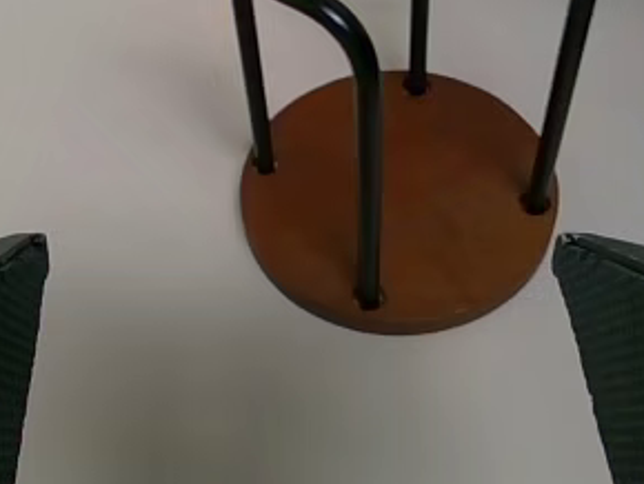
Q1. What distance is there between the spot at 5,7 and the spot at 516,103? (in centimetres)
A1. 22.0 cm

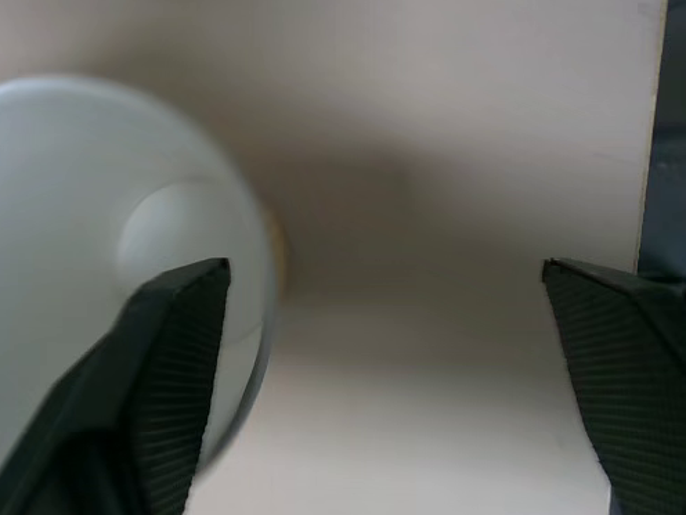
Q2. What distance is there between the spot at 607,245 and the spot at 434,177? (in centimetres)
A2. 5.7 cm

